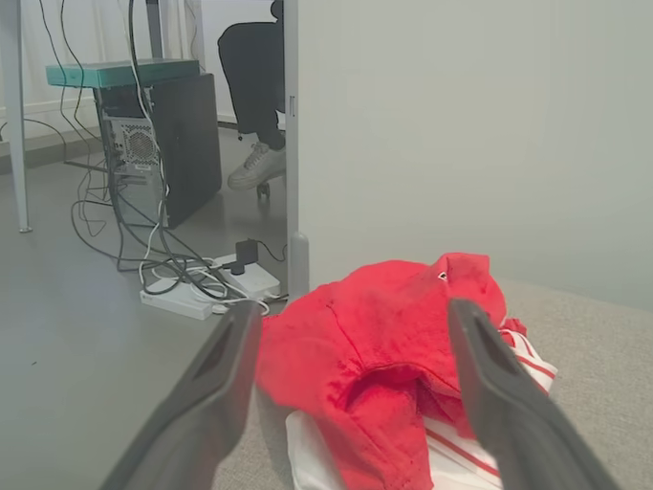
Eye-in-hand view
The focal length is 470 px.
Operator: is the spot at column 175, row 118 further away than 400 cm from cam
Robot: no
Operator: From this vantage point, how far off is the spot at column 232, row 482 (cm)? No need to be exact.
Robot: It's roughly 28 cm from the lens.
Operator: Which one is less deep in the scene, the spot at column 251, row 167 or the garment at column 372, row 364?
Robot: Going with the garment at column 372, row 364.
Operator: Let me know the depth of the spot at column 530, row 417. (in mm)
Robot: The depth is 69 mm.
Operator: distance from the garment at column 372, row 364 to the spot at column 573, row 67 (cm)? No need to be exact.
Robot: That's roughly 61 cm.
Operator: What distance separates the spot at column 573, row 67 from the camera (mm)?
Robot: 654 mm from the camera.
